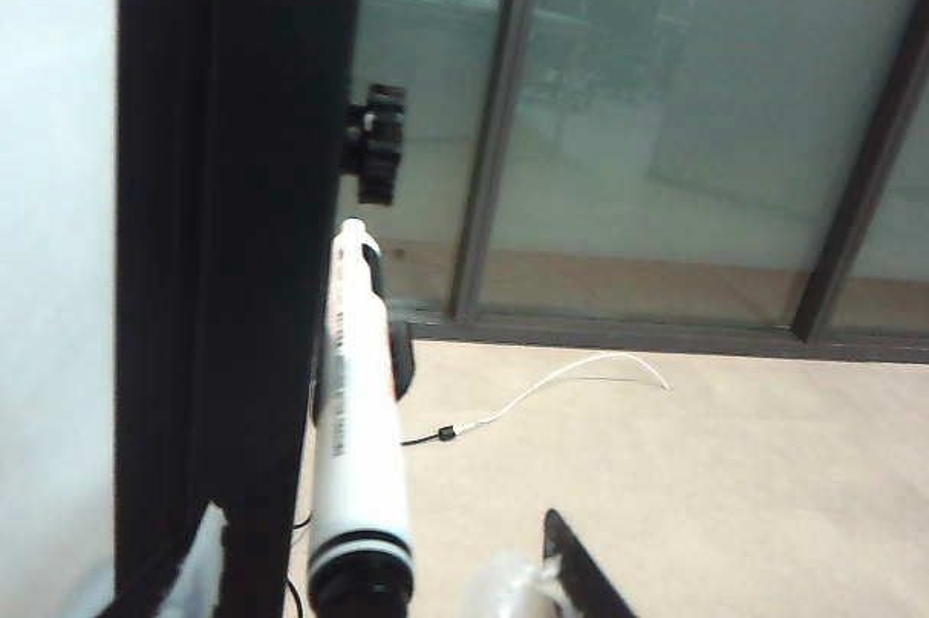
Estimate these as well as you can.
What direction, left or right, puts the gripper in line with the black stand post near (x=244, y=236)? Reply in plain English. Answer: Relative to the end effector, the black stand post near (x=244, y=236) falls on the left.
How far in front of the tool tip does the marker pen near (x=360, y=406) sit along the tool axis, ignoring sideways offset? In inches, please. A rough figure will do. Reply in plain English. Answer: The forward distance from the fingertips along the approach axis to the marker pen near (x=360, y=406) is 1 in.
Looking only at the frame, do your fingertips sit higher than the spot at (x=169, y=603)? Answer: Yes.
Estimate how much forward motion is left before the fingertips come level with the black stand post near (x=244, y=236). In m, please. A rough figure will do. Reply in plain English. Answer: Moving straight along its axis, the tool tip reaches the level of the black stand post near (x=244, y=236) after 0.04 m.
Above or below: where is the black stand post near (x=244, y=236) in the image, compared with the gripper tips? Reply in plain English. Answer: The black stand post near (x=244, y=236) appears above the gripper tips in the image.
